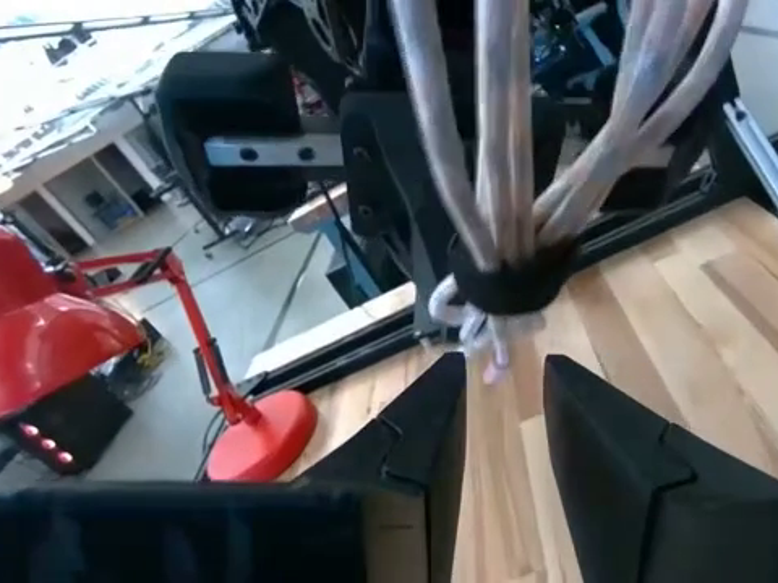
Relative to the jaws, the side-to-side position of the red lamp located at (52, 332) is 314 millimetres left.
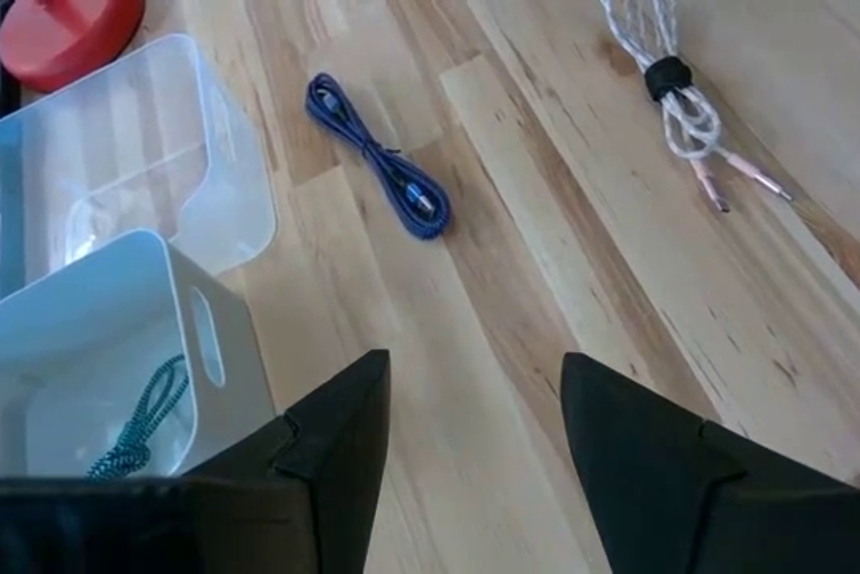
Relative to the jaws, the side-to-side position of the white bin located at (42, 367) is 281 millimetres left.
